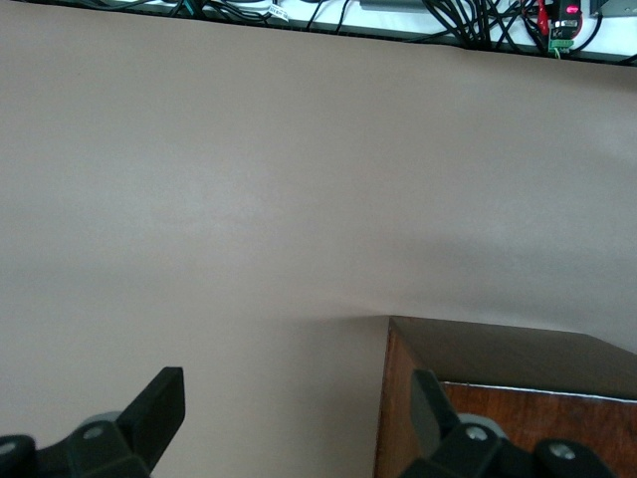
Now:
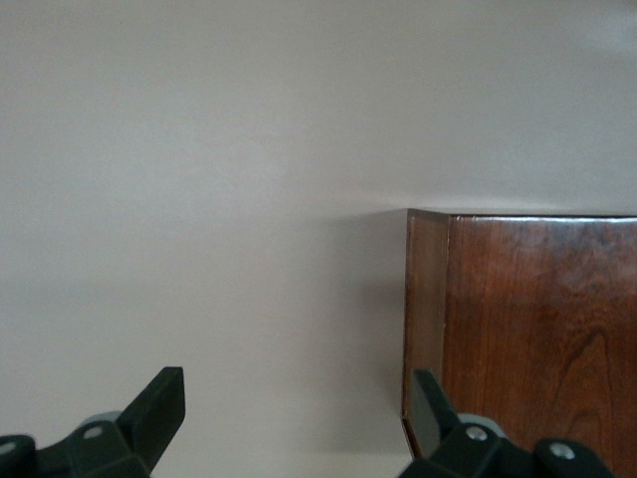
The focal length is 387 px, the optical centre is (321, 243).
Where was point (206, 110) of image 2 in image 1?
[169, 180]
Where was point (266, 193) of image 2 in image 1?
[228, 282]
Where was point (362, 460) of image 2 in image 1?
out of view
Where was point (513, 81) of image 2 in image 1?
[520, 183]
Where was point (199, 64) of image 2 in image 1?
[166, 128]
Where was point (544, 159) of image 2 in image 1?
[550, 273]
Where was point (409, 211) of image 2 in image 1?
[391, 321]
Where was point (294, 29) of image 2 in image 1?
[278, 101]
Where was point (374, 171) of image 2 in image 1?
[356, 269]
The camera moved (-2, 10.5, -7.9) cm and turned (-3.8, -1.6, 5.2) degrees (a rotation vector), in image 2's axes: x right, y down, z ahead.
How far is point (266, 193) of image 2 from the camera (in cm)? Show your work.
In image 1: (228, 282)
Lens distortion: small
Without the rotation = (228, 282) rotated by (3.8, 1.6, -5.2) degrees = (242, 264)
Shift in y = 264 - 193 = 71 px
Pixels from centre = 264 - 243 = 21 px
Depth = (focal length * move down - pixels from centre * move ahead) / shift = (387 * 10.5 - 21 * (-7.9)) / 71 = (4063.5 - (-165.9)) / 71 = 4229.4 / 71 = 59.6 cm
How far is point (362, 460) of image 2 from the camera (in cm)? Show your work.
In image 1: out of view, so can't triangulate
Depth by eye: about 64.0 cm
